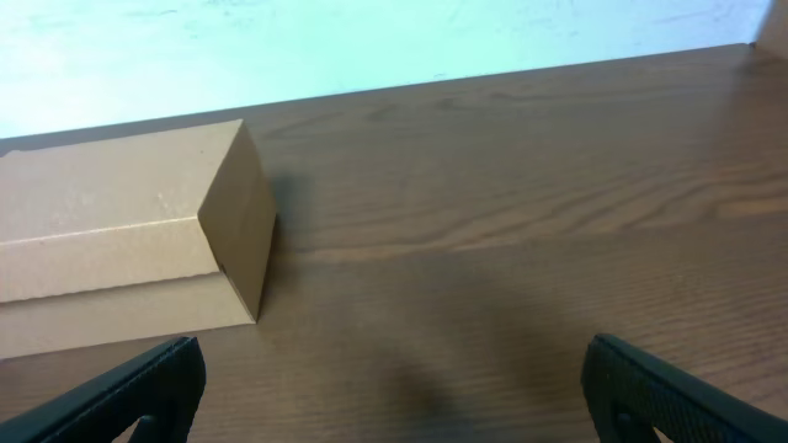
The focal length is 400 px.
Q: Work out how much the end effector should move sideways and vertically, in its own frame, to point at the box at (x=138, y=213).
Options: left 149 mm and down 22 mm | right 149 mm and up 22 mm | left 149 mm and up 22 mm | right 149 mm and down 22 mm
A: left 149 mm and down 22 mm
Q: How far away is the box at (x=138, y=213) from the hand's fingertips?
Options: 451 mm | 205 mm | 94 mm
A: 205 mm
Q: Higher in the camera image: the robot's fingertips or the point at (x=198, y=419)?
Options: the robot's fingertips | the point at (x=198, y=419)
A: the robot's fingertips
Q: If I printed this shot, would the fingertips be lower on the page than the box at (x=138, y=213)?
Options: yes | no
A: yes
